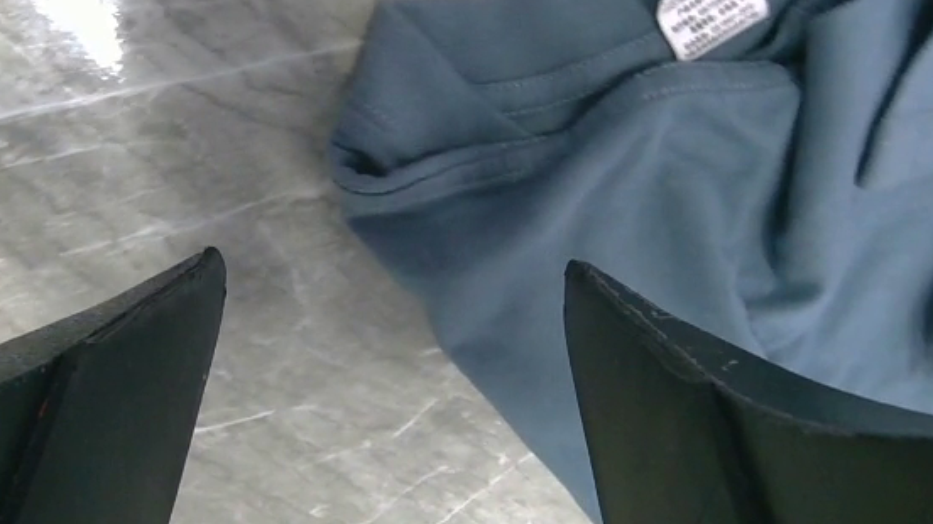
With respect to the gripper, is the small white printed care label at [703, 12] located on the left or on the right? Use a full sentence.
The lateral correction needed for the small white printed care label at [703, 12] is to the right.
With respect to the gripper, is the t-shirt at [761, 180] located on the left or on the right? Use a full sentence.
The lateral correction needed for the t-shirt at [761, 180] is to the right.
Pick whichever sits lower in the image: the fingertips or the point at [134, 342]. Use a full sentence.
In the image, the point at [134, 342] appears lower than the fingertips.
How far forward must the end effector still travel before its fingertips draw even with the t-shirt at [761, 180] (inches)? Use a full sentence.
The along-axis distance from the fingertips to the t-shirt at [761, 180] works out to 1.9 in.
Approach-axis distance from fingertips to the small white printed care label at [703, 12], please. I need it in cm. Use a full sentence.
Only counting the approach direction, the small white printed care label at [703, 12] is forward of the fingertip plane by 6.5 cm.
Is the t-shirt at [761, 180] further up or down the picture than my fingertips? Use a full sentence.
In the picture, the t-shirt at [761, 180] appears further up.
